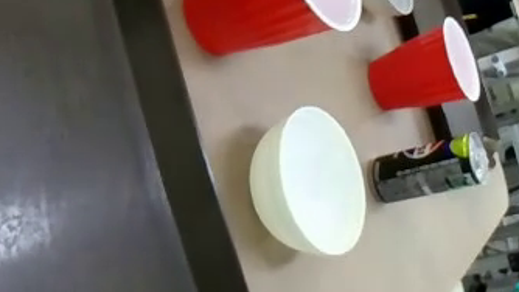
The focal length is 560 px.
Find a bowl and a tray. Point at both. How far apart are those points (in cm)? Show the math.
Bowl: at (308, 184), depth: about 42.2 cm
Tray: at (25, 225), depth: about 26.0 cm
Difference across the image: about 14.5 cm
Depth difference = 42.2 - 26.0 = 16.2 cm
Total distance = sqrt(difference across the image^2 + depth difference^2) = sqrt(14.5^2 + 16.2^2) = 21.7 cm
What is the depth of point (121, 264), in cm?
30.8
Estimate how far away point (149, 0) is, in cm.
34.5
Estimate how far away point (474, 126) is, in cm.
81.3
